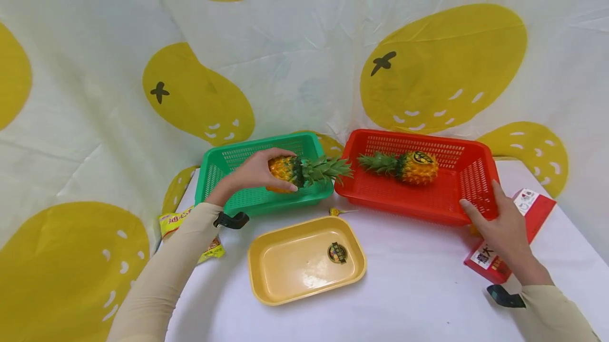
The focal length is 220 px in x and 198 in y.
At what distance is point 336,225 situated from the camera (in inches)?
22.30

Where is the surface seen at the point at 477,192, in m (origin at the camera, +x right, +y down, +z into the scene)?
(0.420, 0.059, 0.525)

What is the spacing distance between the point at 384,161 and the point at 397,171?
4.8 cm

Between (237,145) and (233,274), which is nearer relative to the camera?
(233,274)

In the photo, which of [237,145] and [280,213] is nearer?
[280,213]

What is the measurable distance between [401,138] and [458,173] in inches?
7.30

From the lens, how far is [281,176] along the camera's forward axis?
1.566ft

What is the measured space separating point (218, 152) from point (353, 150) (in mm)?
419

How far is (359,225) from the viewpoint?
0.56 m

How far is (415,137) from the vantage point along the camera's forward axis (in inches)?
25.10

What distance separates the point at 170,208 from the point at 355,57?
0.69 m

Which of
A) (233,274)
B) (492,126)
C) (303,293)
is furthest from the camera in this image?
(492,126)

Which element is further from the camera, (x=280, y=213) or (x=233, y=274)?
(x=280, y=213)

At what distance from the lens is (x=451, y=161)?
24.67 inches

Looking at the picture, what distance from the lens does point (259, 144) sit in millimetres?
698

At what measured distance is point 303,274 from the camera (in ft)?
1.66

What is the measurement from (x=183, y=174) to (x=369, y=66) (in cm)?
65.2

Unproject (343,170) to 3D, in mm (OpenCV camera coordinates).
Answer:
(94, -1, 475)

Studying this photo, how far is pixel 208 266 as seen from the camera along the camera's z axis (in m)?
0.56

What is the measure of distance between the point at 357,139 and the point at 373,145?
5.8 centimetres

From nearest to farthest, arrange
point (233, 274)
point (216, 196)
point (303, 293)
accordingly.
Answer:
point (216, 196)
point (303, 293)
point (233, 274)

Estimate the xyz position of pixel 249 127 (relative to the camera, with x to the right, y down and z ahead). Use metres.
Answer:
(-0.147, -0.138, 0.652)

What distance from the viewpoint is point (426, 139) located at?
633 millimetres
